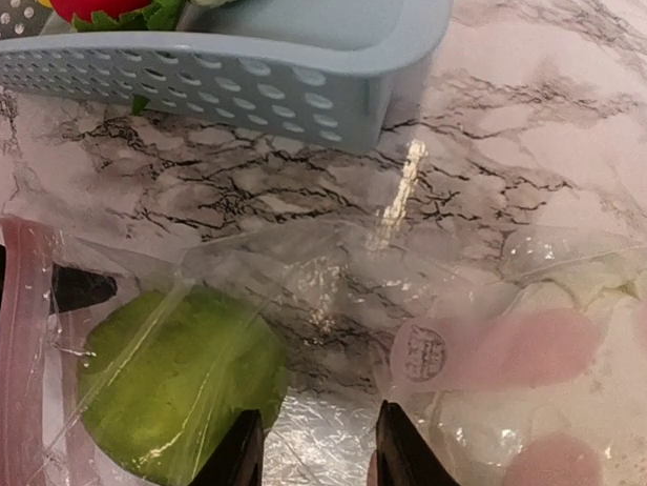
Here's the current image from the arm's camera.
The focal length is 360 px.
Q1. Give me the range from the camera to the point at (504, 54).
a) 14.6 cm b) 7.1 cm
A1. a

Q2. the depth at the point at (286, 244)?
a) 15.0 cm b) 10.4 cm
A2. a

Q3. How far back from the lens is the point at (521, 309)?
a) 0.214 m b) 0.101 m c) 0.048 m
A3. b

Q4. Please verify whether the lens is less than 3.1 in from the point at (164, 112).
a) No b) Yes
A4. a

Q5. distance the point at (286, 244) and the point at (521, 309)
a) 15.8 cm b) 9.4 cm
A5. b

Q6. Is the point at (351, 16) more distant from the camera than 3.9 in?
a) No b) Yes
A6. b

